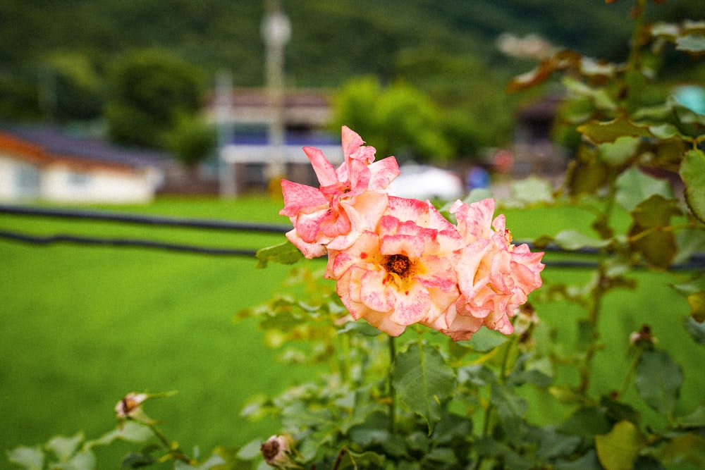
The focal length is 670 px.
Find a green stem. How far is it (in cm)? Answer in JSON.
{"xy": [599, 291], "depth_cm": 46.6}
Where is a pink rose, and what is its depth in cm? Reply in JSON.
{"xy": [491, 268], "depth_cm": 42.3}
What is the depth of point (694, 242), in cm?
45.8
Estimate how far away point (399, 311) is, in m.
0.42
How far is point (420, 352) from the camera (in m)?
0.43
